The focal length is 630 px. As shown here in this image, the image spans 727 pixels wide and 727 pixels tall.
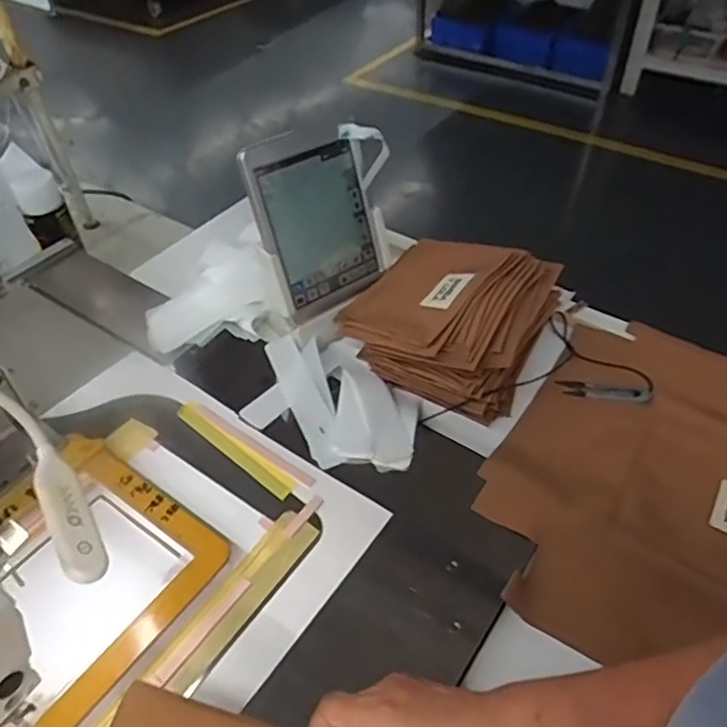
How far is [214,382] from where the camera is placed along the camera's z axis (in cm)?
71.5

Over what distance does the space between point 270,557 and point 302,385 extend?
0.690 ft

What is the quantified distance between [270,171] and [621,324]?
1.490ft

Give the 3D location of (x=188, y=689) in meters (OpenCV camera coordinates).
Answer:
(-0.136, 0.253, 0.486)

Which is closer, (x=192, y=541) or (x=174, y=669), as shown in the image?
(x=174, y=669)

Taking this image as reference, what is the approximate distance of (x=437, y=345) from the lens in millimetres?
656

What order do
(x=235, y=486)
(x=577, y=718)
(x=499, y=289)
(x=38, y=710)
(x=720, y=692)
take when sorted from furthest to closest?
(x=499, y=289) > (x=235, y=486) > (x=38, y=710) > (x=577, y=718) > (x=720, y=692)

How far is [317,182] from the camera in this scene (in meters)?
0.712

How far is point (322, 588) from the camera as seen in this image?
542mm

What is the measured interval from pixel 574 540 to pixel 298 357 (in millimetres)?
357

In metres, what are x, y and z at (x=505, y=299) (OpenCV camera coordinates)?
(0.159, -0.071, 0.699)

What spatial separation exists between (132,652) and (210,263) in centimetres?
51.0

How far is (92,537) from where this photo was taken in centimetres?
42.5

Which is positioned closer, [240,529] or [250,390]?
[240,529]

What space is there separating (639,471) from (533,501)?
0.123 metres

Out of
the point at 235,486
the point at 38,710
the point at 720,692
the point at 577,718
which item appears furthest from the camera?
the point at 235,486

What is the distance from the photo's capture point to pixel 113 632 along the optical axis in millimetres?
523

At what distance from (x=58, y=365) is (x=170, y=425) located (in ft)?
0.612

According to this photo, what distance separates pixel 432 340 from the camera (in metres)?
0.660

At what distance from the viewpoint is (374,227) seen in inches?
30.13

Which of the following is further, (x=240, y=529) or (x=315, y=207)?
(x=315, y=207)

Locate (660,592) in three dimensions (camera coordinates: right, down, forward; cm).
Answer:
(25.9, 20.0, 54.8)

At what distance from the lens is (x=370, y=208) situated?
2.461 ft
